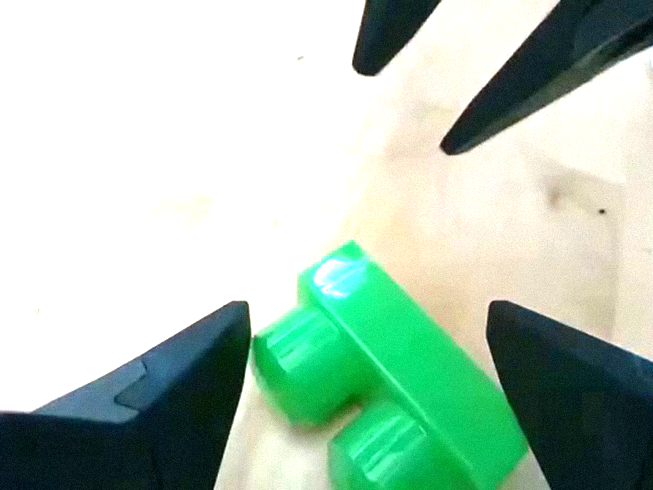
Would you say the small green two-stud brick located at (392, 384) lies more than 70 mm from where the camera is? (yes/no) Yes
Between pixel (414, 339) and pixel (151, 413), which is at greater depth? pixel (414, 339)
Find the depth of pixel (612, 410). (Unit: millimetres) 65
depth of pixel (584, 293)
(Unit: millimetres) 141
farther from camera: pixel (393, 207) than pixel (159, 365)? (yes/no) Yes
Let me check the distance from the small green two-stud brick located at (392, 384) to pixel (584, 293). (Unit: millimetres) 85
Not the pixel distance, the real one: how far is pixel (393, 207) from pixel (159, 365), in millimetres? 105
